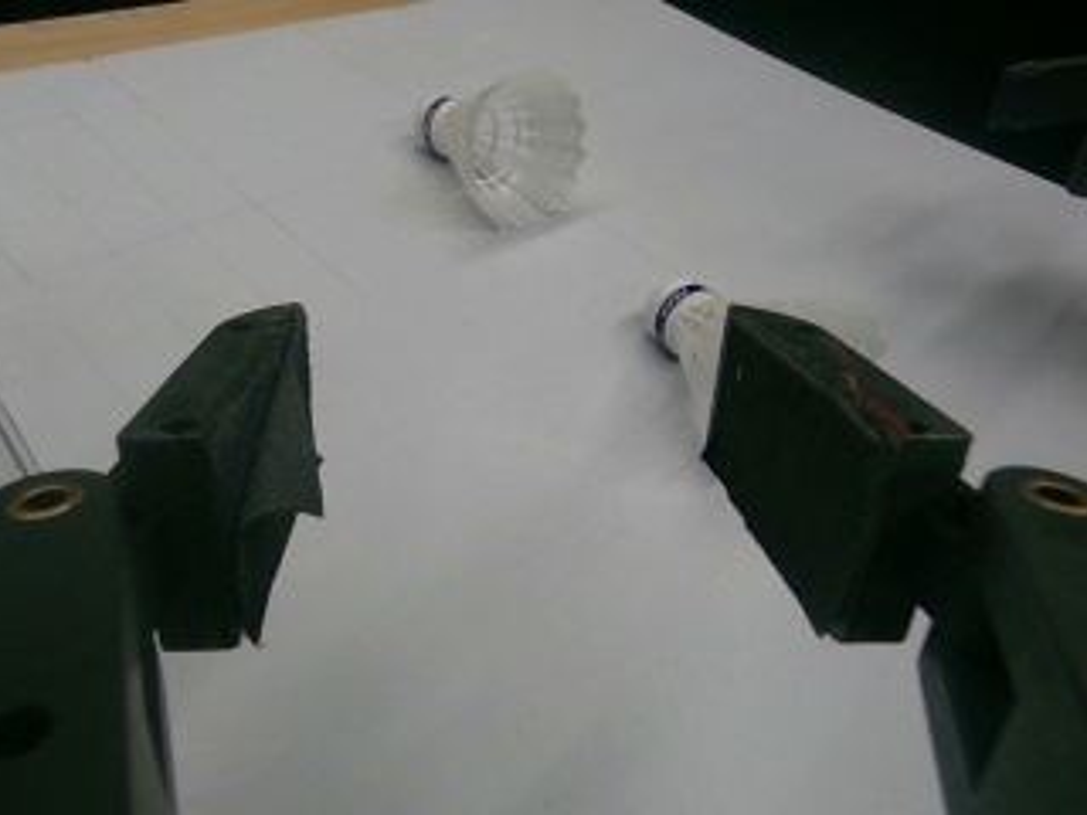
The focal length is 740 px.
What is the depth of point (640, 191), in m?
0.36
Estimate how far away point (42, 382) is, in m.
0.22
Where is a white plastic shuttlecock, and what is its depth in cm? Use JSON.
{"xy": [507, 130], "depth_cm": 30.9}
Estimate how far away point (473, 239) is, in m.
0.31
